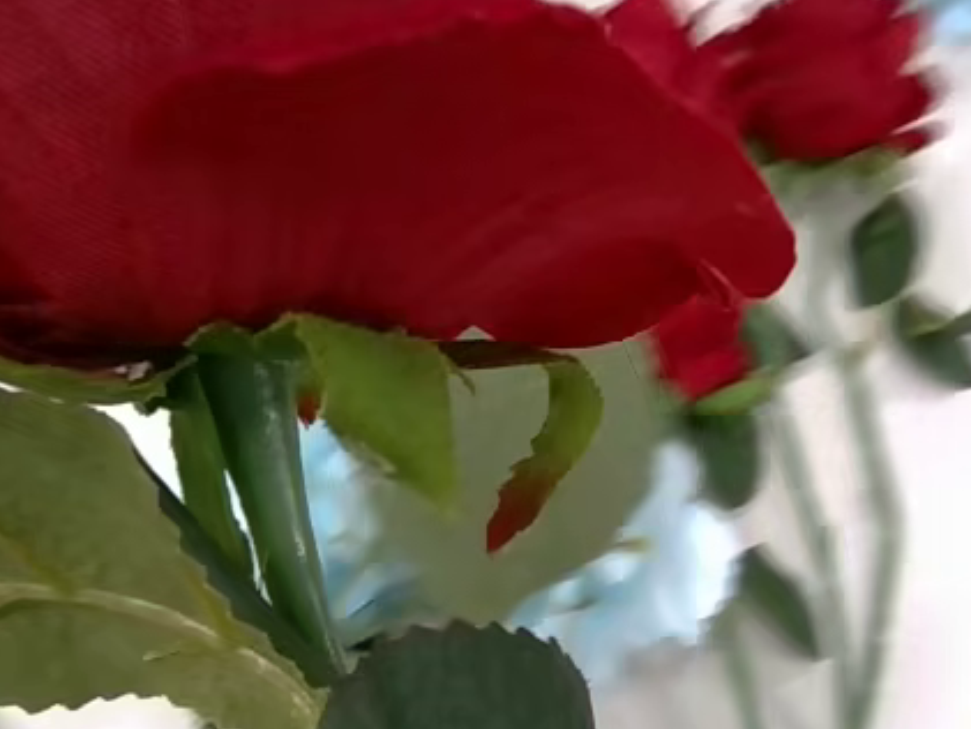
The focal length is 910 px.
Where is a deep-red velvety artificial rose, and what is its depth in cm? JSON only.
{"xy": [833, 65], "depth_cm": 31.6}
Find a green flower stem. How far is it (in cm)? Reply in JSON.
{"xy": [741, 670], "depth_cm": 35.6}
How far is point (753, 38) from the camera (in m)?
0.323
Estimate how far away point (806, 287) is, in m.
0.373
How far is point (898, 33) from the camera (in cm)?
31.4
